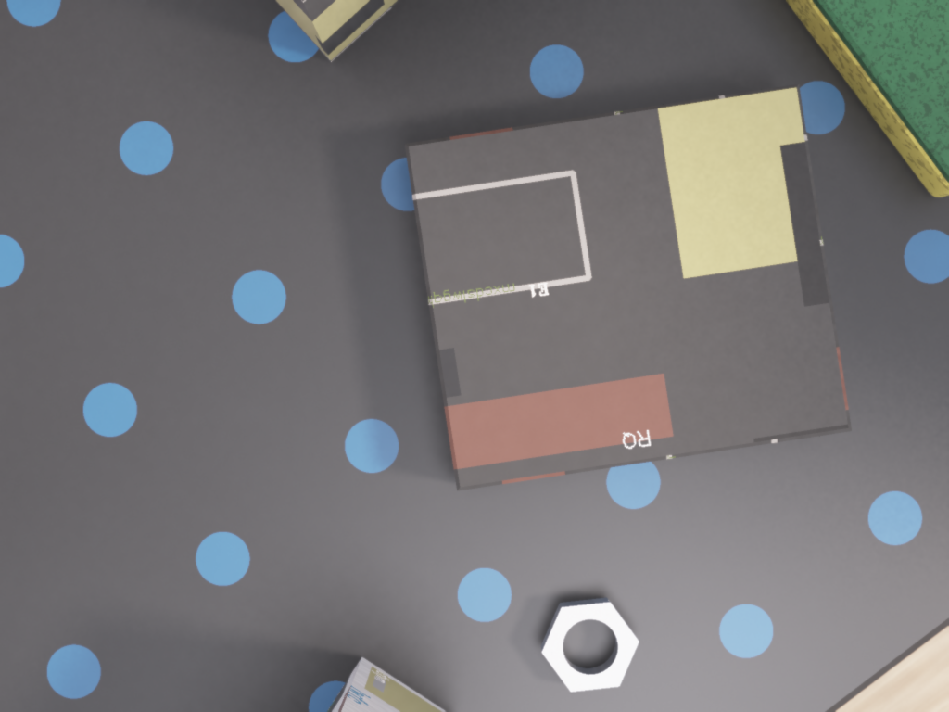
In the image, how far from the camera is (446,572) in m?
0.46

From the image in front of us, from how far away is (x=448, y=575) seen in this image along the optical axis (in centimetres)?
46.2

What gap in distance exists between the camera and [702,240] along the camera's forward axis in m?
0.44

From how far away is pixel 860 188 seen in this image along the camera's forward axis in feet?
1.52

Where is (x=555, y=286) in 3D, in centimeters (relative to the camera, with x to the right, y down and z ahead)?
(1.8, -1.5, 43.6)

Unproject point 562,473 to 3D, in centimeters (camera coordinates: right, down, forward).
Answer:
(1.9, 2.6, 43.6)

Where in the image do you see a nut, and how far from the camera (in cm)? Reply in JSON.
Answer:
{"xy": [601, 672], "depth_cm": 45.2}

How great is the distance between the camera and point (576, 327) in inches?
17.15

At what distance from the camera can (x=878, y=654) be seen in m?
0.46

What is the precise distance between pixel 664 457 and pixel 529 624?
2.22 inches

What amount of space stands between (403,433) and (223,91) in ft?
0.30

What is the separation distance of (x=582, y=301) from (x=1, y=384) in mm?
138

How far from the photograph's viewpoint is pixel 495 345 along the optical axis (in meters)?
0.44

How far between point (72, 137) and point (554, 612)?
15.8 cm

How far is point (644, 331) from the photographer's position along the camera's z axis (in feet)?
1.43
